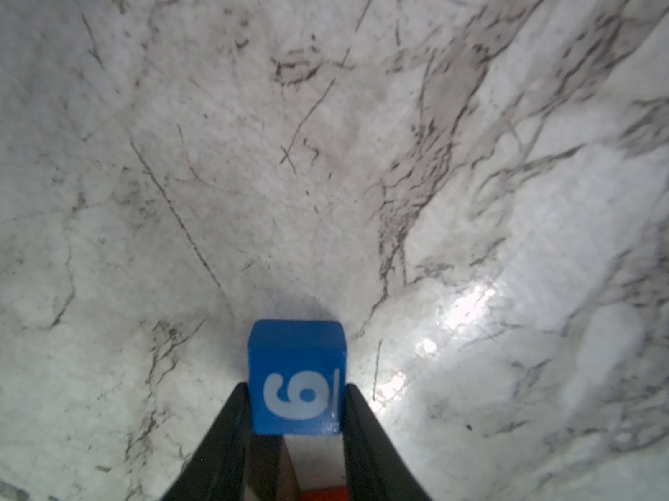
[request] Report the depth value at pixel x=458, y=395.
[reply] 4.4 in
[request] If I'm looking through this camera, how far away is pixel x=203, y=230?
[reply] 3.3 in
[request] how far away is pixel x=230, y=202 from pixel x=458, y=395
[reply] 4.0 in
[request] Say how far pixel x=512, y=356 is from pixel x=415, y=192.
[reply] 2.6 in
